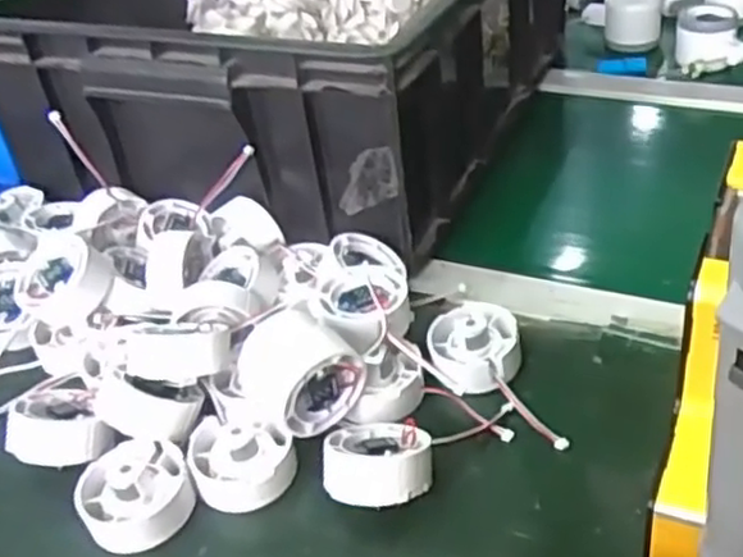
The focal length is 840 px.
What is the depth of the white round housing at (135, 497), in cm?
43.8
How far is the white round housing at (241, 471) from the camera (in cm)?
45.5
